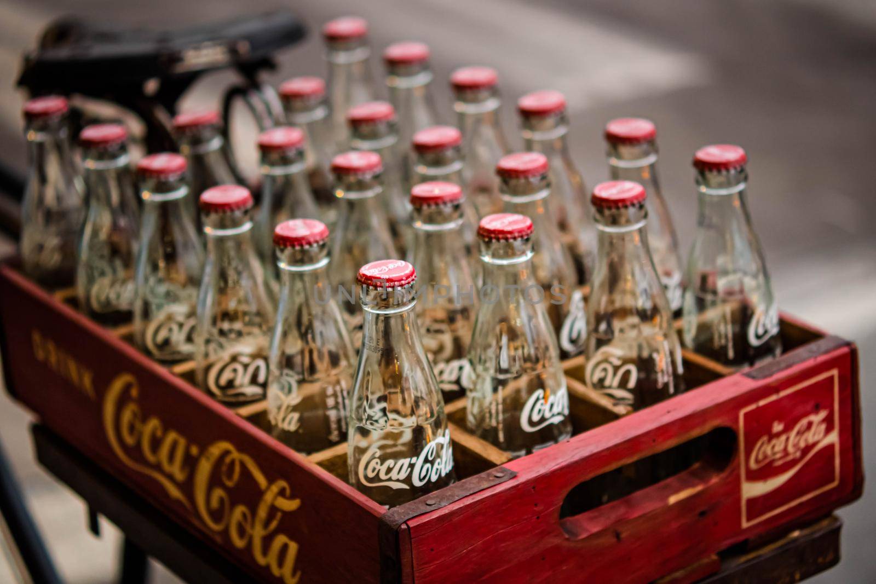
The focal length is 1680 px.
Where along the depth axis is the metal bracket on crate at 796,357, counting from the camera? Tell me briefly.
97.3 centimetres from the camera.
Calculate the distance from the crate handle hole at 647,484 to the metal bracket on crate at 796,357. Tell me briefly.
Estimated: 12.0 centimetres.
Could you estimate how far the spot at pixel 80,456 is from the camera? Tell me briefly.
Estimated at 116.0 centimetres.
